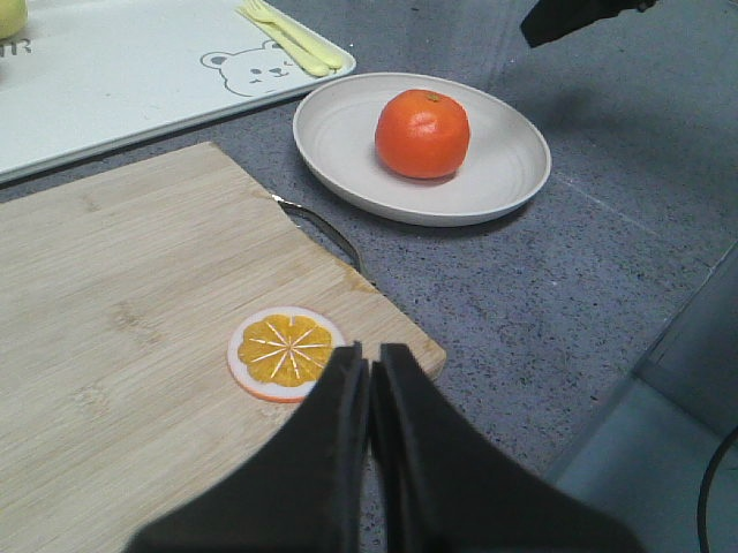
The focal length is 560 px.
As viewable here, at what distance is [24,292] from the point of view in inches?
11.60

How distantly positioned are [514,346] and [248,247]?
166 mm

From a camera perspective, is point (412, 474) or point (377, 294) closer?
point (412, 474)

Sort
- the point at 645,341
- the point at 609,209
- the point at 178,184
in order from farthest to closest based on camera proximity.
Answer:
the point at 609,209, the point at 178,184, the point at 645,341

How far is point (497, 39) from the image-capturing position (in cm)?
66.4

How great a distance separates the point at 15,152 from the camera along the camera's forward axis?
398 millimetres

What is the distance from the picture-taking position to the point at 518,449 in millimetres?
278

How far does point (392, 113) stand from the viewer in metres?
0.411

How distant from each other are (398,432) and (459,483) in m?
0.021

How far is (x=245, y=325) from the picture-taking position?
0.957 feet

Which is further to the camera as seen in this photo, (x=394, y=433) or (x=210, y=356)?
(x=210, y=356)

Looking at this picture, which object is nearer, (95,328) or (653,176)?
(95,328)

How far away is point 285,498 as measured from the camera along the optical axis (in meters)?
0.065

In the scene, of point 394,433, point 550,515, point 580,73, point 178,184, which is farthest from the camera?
point 580,73

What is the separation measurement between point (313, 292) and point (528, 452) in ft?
0.454

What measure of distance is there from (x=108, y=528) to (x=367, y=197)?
23.1cm

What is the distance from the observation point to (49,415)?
248 millimetres

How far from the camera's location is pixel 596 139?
51.8 cm

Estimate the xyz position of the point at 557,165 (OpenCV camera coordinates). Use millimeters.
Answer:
(159, -72, 480)

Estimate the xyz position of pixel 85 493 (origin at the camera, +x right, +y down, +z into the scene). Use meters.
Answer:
(-0.113, 0.096, 0.226)

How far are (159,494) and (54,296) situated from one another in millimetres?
127

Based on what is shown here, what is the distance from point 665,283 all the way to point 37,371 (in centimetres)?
37.2

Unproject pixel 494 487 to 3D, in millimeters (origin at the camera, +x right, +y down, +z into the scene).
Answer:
(15, 28, 68)
